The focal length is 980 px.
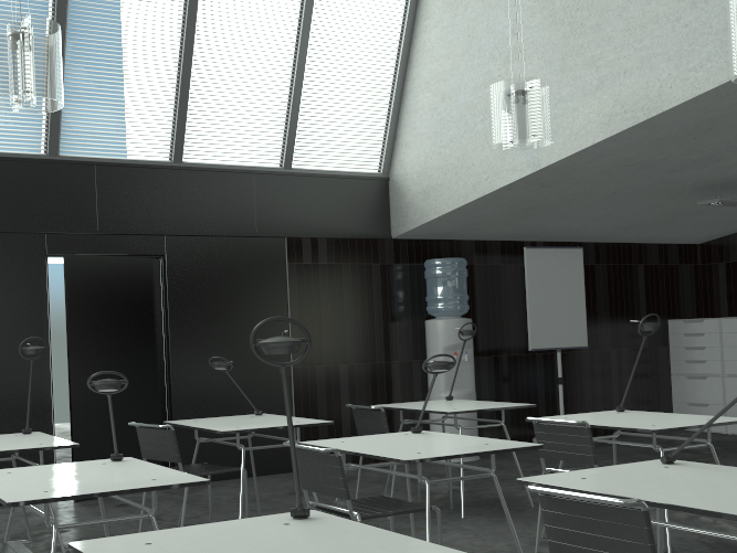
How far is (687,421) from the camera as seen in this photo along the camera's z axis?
16.1 ft

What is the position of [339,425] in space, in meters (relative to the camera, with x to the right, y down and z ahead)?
(-0.25, 1.28, 8.38)

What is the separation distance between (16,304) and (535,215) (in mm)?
4400

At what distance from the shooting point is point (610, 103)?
667cm

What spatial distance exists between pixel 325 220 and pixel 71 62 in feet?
8.13

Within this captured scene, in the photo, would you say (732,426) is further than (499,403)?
Yes

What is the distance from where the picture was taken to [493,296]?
938 cm

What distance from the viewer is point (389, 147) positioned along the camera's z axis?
28.8ft

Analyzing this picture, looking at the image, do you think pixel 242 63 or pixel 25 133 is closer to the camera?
pixel 25 133

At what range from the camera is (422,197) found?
8.43 metres

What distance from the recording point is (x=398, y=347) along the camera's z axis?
875cm

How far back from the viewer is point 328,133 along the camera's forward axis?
844 centimetres

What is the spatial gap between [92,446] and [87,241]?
1.55 m

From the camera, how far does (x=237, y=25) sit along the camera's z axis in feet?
25.6

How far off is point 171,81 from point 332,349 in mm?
2585

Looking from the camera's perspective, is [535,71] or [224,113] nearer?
[535,71]

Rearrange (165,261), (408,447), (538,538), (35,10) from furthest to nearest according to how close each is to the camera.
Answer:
(165,261), (35,10), (538,538), (408,447)

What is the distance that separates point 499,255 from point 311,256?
2.07 m

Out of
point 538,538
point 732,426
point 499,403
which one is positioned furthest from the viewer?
point 732,426

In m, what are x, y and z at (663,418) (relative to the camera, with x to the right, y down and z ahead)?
(1.50, 0.73, 5.07)

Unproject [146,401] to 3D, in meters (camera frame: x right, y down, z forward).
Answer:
(-1.72, 0.97, 7.48)

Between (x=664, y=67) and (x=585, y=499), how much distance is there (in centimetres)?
432

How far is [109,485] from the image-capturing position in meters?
3.33
